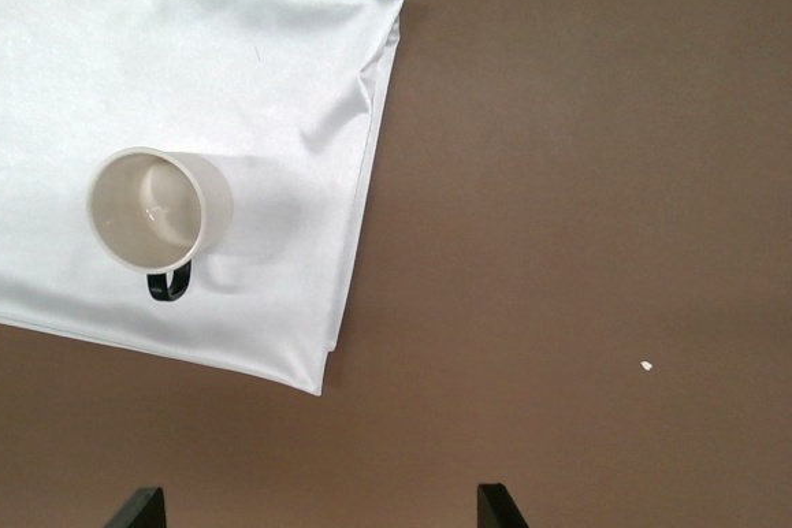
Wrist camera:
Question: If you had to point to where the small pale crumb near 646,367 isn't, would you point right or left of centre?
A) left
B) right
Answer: A) left

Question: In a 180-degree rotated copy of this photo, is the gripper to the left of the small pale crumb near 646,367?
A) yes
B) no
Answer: B) no

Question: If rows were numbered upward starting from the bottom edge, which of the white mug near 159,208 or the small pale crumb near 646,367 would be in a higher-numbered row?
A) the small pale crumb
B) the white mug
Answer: B) the white mug

